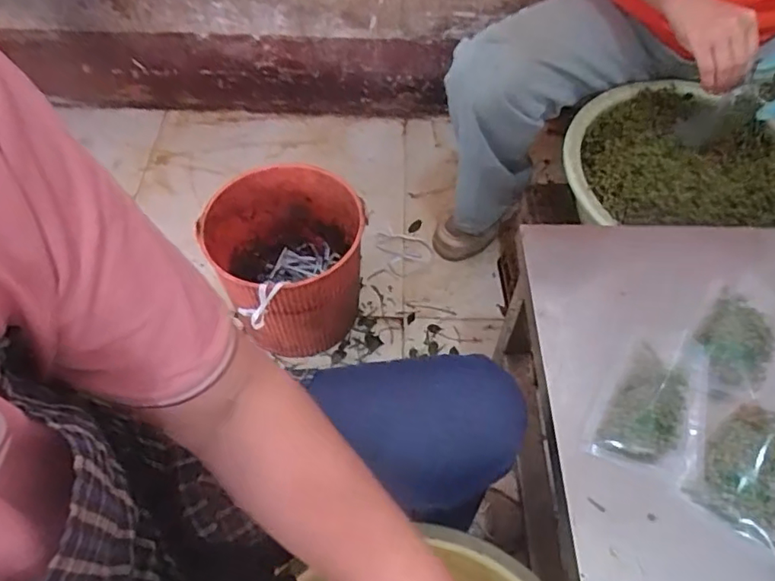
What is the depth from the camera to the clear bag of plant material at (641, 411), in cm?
51.3
